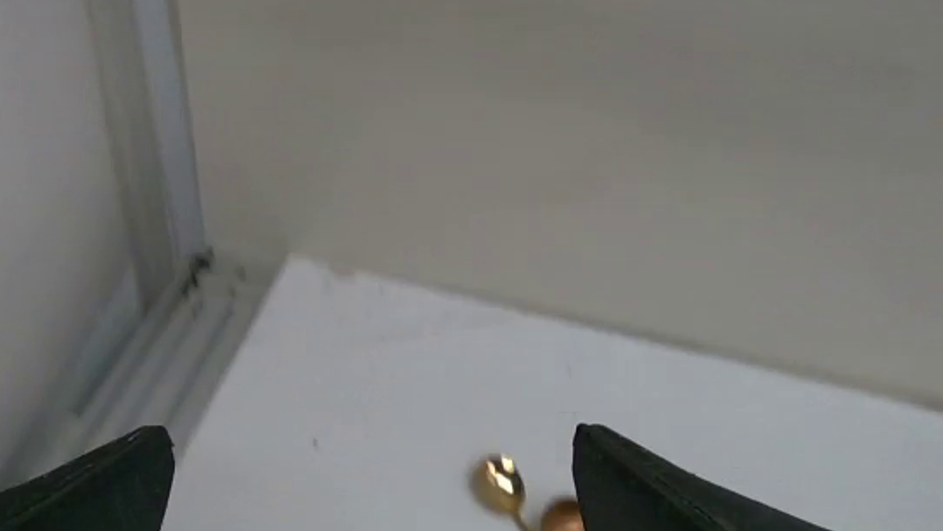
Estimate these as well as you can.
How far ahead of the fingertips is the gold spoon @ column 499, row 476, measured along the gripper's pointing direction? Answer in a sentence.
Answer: The remaining forward travel before the fingers are even with the gold spoon @ column 499, row 476 is 17.7 centimetres.
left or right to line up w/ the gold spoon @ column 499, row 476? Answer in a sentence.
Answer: To line up with the gold spoon @ column 499, row 476, the gripper must shift right.
